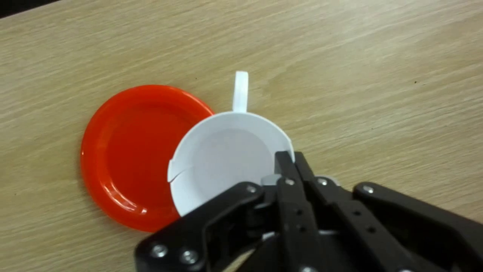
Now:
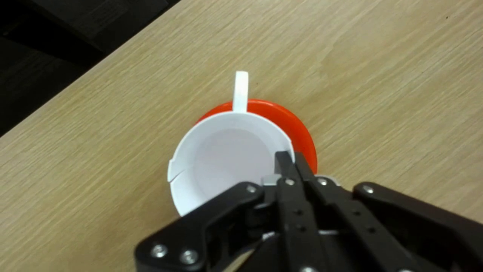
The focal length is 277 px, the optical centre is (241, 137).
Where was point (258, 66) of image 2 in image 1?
[203, 62]
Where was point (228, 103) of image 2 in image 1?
[157, 86]
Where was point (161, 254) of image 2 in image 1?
on the gripper
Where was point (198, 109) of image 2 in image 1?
[128, 82]
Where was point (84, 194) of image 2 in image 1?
out of view
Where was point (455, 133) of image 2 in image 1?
hidden
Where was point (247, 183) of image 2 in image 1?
on the gripper
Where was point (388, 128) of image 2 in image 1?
[318, 172]
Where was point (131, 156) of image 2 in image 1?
[44, 104]
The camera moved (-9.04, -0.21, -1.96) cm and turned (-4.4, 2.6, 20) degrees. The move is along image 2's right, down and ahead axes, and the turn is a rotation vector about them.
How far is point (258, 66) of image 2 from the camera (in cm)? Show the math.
Same point in image 1: (203, 62)
Lens distortion: small
Without the rotation = (203, 62) rotated by (4.4, -2.6, -20) degrees = (161, 59)
Parallax in x = 161 - 258 = -97 px
Pixels from centre = 161 - 241 = -80 px
Depth = (focal length * move right - pixels from centre * move ahead) / parallax = (277 * (-9.04) - (-80) * (-1.96)) / (-97) = (-2504.08 - 156.8) / (-97) = -2660.88 / (-97) = 27.4 cm
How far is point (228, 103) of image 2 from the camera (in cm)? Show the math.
Same point in image 1: (157, 86)
Lens distortion: small
Without the rotation = (157, 86) rotated by (4.4, -2.6, -20) degrees = (126, 98)
Parallax in x = 126 - 228 = -102 px
Pixels from centre = 126 - 241 = -115 px
Depth = (focal length * move right - pixels from centre * move ahead) / parallax = (277 * (-9.04) - (-115) * (-1.96)) / (-102) = (-2504.08 - 225.4) / (-102) = -2729.48 / (-102) = 26.8 cm
